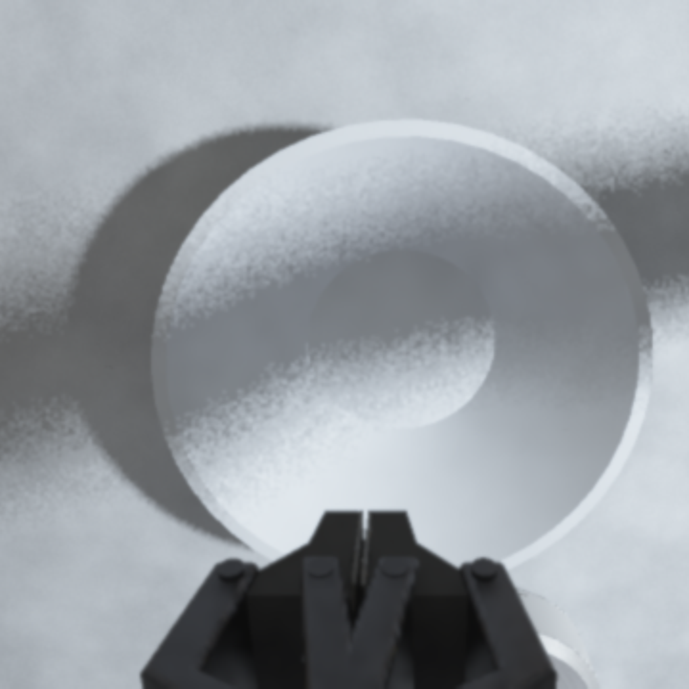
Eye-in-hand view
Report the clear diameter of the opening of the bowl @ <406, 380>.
15.2 cm.

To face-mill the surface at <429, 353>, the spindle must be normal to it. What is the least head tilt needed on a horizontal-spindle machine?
90°.

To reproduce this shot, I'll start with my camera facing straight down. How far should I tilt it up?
18°.

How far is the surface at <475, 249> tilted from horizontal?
44°.

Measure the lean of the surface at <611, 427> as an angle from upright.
45°.

